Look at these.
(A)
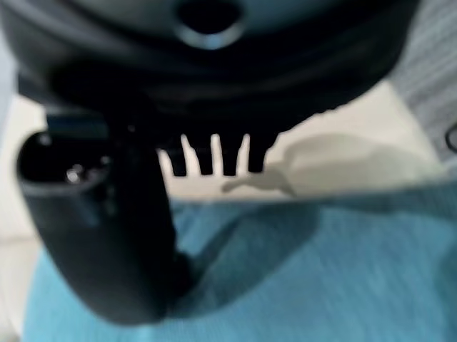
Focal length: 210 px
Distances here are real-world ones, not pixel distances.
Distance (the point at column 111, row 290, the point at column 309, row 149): 0.192 m
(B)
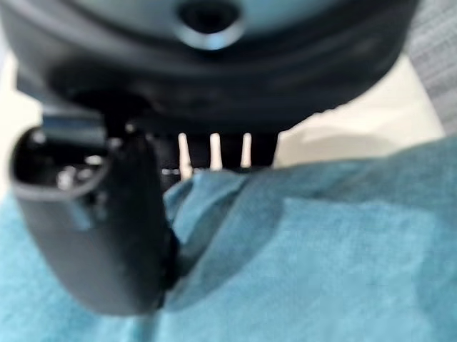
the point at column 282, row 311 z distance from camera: 0.097 m
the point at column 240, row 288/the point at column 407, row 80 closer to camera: the point at column 240, row 288
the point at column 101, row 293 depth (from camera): 0.083 m
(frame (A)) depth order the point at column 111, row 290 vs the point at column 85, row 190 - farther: the point at column 111, row 290
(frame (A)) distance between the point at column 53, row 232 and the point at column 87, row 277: 0.021 m
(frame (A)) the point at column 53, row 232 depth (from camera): 0.064 m
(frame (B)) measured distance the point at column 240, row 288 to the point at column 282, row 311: 0.021 m
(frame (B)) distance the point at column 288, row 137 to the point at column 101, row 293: 0.183 m
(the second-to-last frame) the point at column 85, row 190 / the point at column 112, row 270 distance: 0.033 m
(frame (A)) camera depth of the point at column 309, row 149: 0.210 m
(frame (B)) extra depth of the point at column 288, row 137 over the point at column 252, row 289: 0.103 m
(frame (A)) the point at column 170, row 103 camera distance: 0.061 m
